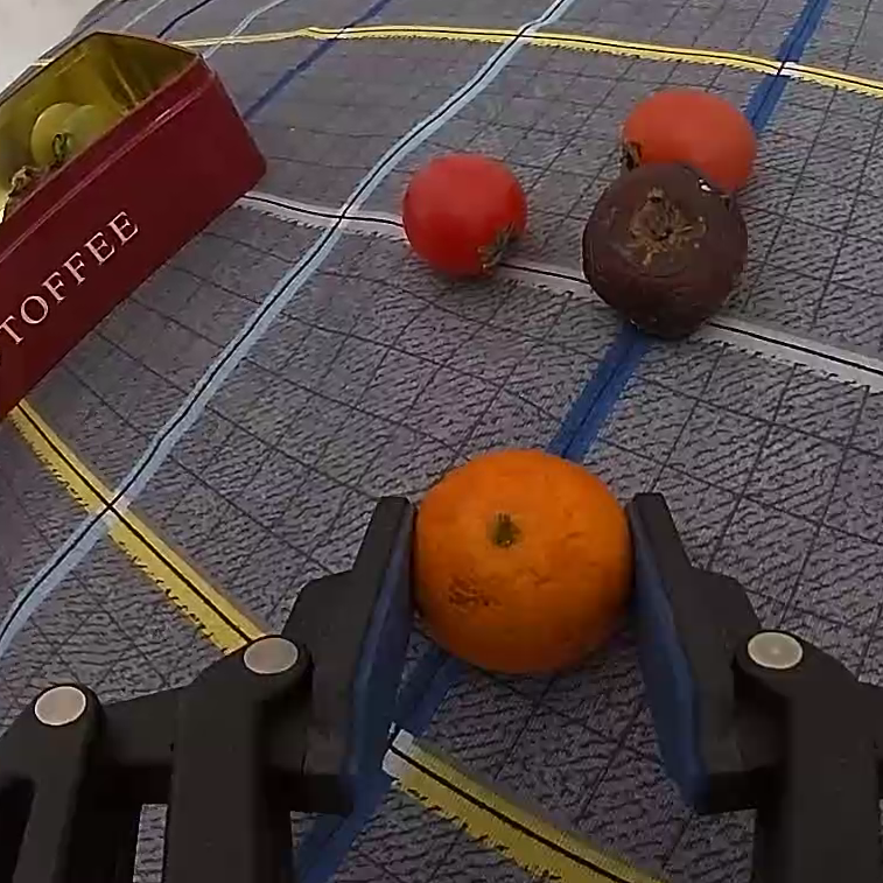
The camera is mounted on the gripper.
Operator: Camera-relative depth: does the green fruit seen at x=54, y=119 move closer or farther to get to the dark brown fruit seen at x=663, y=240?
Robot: closer
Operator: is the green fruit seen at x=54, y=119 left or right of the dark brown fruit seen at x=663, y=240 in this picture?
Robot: left
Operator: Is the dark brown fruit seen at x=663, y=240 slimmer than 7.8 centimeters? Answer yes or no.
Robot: yes
